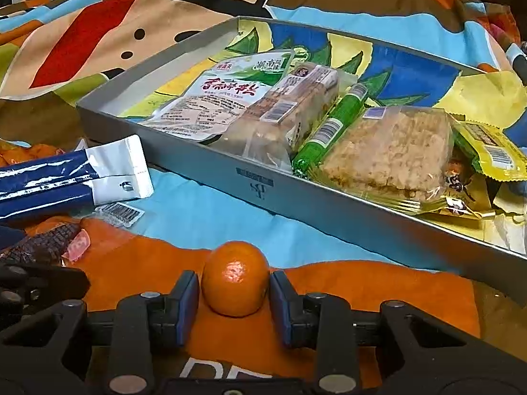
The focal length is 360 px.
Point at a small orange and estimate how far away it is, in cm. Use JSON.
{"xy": [235, 272], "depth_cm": 13.2}
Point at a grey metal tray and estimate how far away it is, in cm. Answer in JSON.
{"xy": [414, 242], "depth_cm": 15.3}
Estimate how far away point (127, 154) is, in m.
0.233
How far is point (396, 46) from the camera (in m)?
0.327
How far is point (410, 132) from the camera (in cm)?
21.2
